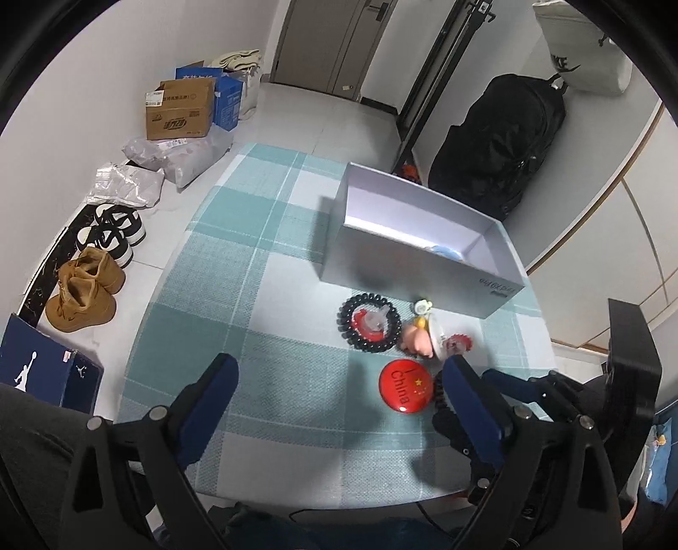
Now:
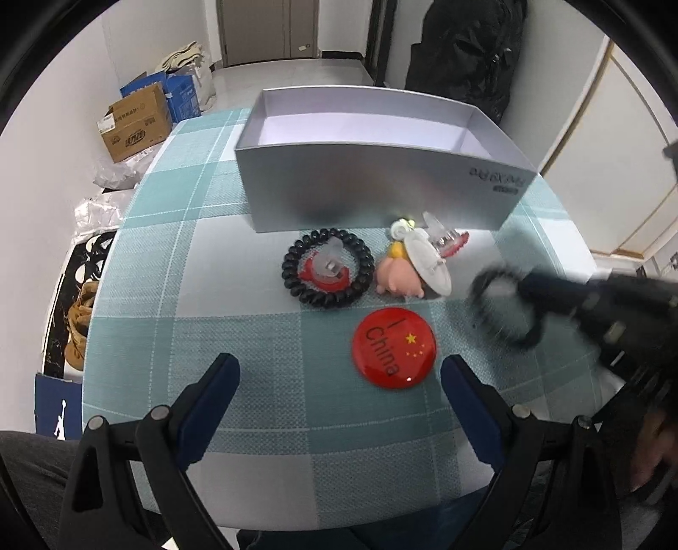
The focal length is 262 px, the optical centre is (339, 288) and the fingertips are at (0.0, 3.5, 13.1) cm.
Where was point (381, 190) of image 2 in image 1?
[416, 278]
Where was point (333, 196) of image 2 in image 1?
[384, 273]
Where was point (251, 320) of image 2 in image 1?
[313, 347]
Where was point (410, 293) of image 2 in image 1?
[424, 354]
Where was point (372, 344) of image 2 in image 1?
[394, 381]
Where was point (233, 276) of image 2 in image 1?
[300, 310]
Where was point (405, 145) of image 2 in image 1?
[443, 254]
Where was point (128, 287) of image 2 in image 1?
[199, 289]
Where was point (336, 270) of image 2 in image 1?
[380, 327]
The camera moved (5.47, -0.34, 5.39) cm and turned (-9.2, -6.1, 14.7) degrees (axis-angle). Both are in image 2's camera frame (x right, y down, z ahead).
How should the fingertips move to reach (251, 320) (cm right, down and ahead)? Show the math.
Match in image 1: (313, 347)
Lens distortion: small
Corrected for the turn = (313, 347) rotated by (9.2, 6.1, -14.7) degrees = (351, 305)
Shift in x = 351 - 251 = 100 px
Pixels from centre = 351 - 339 = 12 px
Depth = (focal length * move right - pixels from centre * move ahead) / shift = (262 * 5.47 - 12 * 5.39) / 100 = (1433.14 - 64.68) / 100 = 1368.46 / 100 = 13.7 cm
Right of the camera ≈ -4.8 cm
Down from the camera ≈ 1.8 cm
From the fingertips = (right, down, depth) - fingertips = (-4.8, 1.8, 13.7) - (0.0, 3.5, 13.1) = (-4.8, -1.7, 0.6) cm
Would closing now pinch that exact spot? maybe
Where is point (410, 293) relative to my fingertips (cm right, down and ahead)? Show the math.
Match in image 1: (424, 354)
Lens distortion: too large to triangulate
Depth ≈ 12.3 cm
Right of the camera = (x - centre x) * depth / focal length = (410 - 339) * 12.3 / 262 = 3.3 cm
Down from the camera = (y - centre y) * depth / focal length = (293 - 288) * 12.3 / 262 = 0.2 cm
From the fingertips = (right, down, depth) - fingertips = (3.3, 0.2, 12.3) - (0.0, 3.5, 13.1) = (3.3, -3.3, -0.8) cm
Would closing now pinch that exact spot? no
